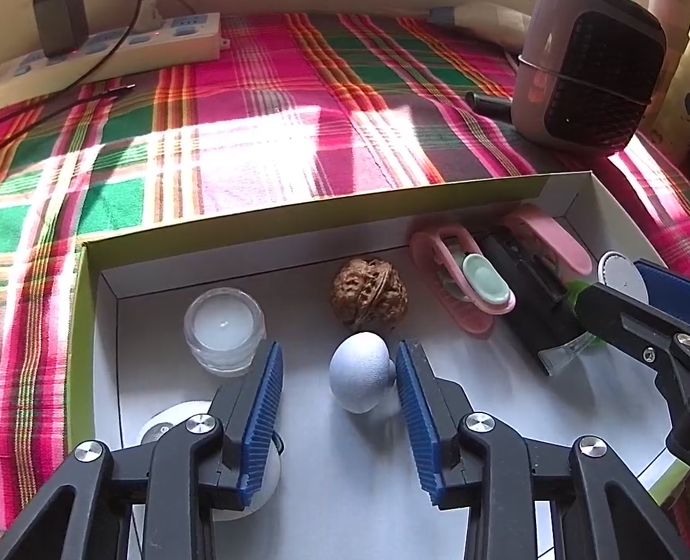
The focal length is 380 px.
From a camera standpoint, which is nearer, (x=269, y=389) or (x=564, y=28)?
(x=269, y=389)

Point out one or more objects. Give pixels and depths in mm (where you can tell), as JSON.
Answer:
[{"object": "pink clip case", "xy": [464, 287], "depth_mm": 139}, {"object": "pale blue egg", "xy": [361, 372], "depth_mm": 112}, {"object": "white power strip", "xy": [168, 48], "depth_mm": 248}, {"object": "open white cardboard box", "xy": [576, 197], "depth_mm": 184}, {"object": "brown walnut", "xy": [370, 291], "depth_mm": 127}, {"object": "clear glass candle jar", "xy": [224, 329]}]

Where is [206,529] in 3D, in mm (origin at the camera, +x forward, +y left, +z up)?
(60, 26, -49)

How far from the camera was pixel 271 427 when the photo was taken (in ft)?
0.32

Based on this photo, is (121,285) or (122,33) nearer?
(121,285)

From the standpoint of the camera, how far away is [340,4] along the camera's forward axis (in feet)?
1.23

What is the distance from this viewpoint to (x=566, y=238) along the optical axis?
155mm

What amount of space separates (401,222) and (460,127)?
5.30 inches

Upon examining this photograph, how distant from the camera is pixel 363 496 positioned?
110 millimetres

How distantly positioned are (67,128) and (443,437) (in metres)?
0.29

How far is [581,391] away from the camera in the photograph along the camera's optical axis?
0.450ft

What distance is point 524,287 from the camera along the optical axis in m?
0.14

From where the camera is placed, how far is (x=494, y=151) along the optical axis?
23.2cm

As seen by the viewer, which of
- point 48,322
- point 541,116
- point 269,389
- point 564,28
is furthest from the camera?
point 541,116

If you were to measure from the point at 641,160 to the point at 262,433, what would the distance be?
0.39 metres

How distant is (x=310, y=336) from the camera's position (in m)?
0.14

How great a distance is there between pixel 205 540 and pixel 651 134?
0.54 metres

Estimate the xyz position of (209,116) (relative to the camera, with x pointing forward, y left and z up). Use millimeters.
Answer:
(217, 86, 102)
